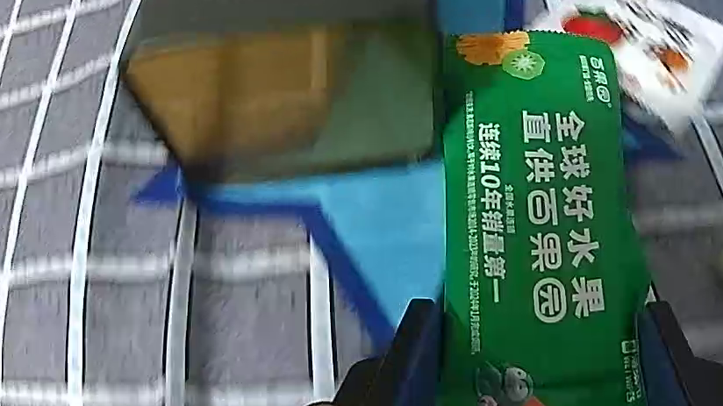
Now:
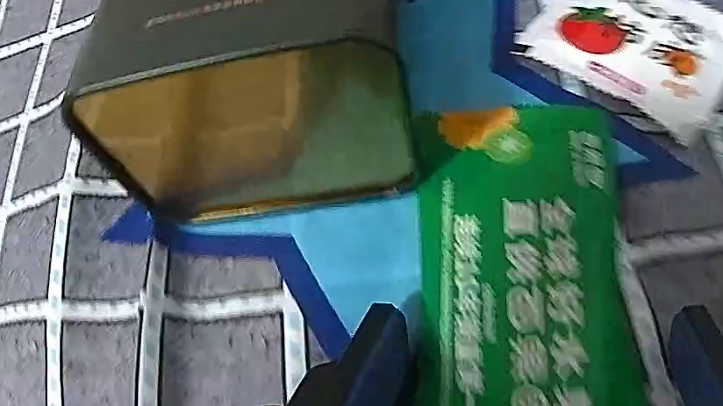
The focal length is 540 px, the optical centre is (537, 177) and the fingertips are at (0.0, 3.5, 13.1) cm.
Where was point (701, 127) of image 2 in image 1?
[689, 118]
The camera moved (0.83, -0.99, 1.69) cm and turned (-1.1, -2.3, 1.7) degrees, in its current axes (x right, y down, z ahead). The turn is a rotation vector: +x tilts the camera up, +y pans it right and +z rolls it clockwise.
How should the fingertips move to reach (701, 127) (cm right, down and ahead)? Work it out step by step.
Same point in image 1: (689, 118)
Lens distortion: small
Corrected for the turn = (689, 118) rotated by (1.1, 2.3, -1.7) degrees = (711, 102)
Parallax in y = 102 - 127 = -25 px
Pixels from centre = 102 - 177 = -75 px
Depth = (focal length * move down - pixels from centre * move ahead) / parallax = (540 * (-0.99) - (-75) * 1.69) / (-25) = (-534.6 - (-126.75)) / (-25) = -407.85 / (-25) = 16.3 cm
Right of the camera ~ 5.1 cm
Down from the camera ~ -1.6 cm
Offset = (right, down, depth) - fingertips = (5.1, -1.6, 16.3) - (0.0, 3.5, 13.1) = (5.1, -5.1, 3.2) cm
Between the fingers? no
